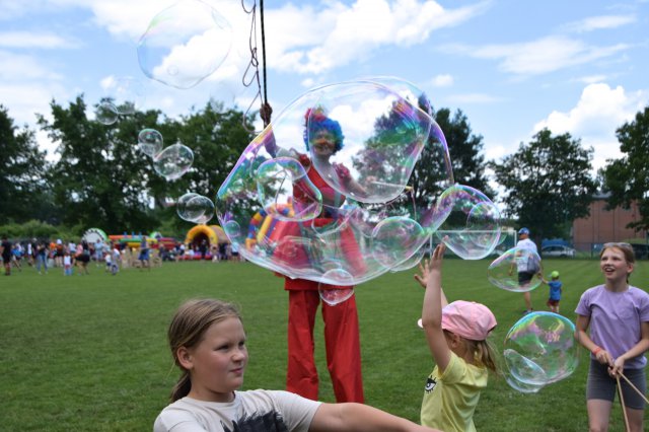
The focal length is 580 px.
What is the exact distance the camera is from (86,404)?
18.2ft

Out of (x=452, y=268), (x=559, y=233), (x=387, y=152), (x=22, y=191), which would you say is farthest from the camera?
(x=559, y=233)

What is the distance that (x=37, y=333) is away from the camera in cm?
972

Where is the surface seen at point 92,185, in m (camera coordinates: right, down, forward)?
(-19.08, -2.55, 48.00)

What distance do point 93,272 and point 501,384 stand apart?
2546 centimetres

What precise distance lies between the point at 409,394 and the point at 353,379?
1.95 meters

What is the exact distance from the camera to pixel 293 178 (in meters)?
4.21

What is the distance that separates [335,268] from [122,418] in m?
2.46

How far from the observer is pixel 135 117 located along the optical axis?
157ft

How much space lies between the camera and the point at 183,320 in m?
1.84

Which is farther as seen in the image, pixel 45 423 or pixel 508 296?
pixel 508 296

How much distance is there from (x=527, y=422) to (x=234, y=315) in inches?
164

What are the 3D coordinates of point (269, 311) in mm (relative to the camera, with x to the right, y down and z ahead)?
(-1170, 2028, 12336)

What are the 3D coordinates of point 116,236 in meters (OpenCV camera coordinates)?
(-17.24, 1.72, 48.22)

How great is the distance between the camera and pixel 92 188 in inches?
1895

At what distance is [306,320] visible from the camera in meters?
4.33

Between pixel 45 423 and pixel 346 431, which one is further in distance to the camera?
pixel 45 423

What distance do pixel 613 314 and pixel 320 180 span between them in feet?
7.46

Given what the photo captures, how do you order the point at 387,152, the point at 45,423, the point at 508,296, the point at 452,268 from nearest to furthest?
the point at 387,152 → the point at 45,423 → the point at 508,296 → the point at 452,268

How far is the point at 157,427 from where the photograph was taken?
5.63ft

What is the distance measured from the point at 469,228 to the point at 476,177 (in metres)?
55.4

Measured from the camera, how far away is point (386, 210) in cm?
444
